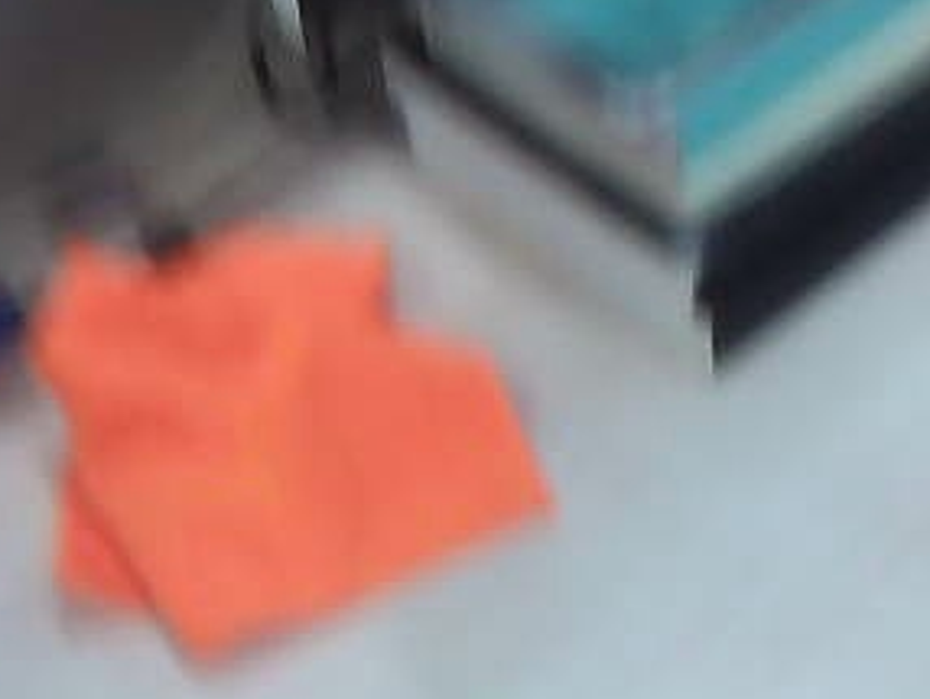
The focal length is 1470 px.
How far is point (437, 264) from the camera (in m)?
0.704
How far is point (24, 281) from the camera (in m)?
0.666
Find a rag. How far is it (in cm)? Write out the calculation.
Location: (271, 430)
Edges: (64, 464), (512, 404)
Size in the image = √((512 - 64)² + (464 - 404)²) = 452 px
True size ≈ 18.4 cm
Distance = focal length × true size / size in the image = 1470 × 18.4 / 452 = 59.8 cm
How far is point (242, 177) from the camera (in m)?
0.723
